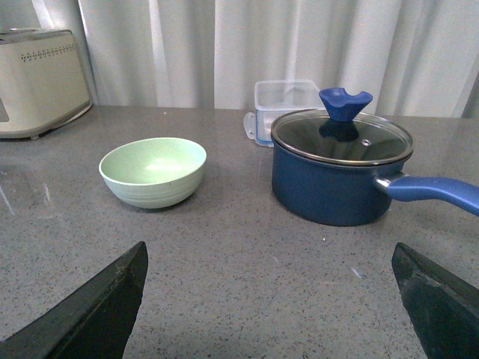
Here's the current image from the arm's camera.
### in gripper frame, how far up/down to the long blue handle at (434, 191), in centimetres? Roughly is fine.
down: 6

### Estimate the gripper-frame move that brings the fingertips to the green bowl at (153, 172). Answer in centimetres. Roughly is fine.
left: 13, down: 13, forward: 30

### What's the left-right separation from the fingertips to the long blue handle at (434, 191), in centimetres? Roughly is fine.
right: 16

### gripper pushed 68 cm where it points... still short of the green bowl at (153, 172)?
no

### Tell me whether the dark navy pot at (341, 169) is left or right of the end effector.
right

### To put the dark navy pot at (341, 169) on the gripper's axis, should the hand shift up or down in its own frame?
down

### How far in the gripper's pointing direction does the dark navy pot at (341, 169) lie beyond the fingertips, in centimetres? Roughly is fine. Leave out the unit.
19

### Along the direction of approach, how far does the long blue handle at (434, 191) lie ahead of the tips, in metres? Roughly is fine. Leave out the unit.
0.14

